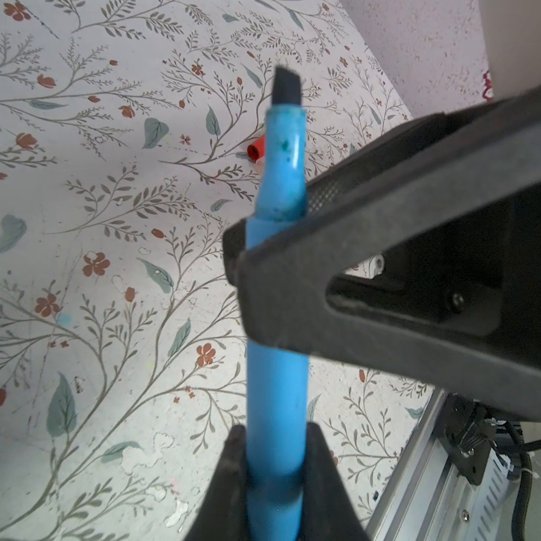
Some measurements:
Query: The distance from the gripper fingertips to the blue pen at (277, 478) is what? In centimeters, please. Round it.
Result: 2
